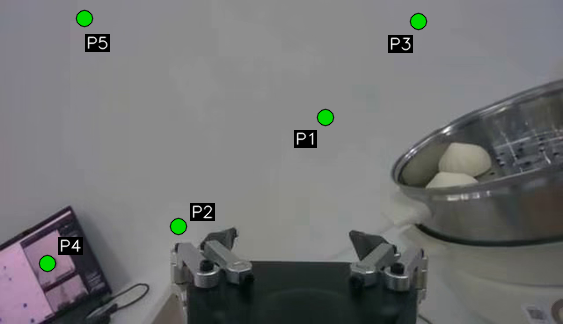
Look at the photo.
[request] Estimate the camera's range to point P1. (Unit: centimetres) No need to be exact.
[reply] 70 cm.
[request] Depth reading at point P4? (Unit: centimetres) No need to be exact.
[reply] 77 cm.
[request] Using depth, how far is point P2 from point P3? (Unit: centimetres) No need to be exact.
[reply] 77 cm.
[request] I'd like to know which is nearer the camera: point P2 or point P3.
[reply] Point P3.
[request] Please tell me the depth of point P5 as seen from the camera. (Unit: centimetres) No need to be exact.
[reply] 70 cm.
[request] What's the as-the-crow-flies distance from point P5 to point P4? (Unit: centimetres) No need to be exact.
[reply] 64 cm.
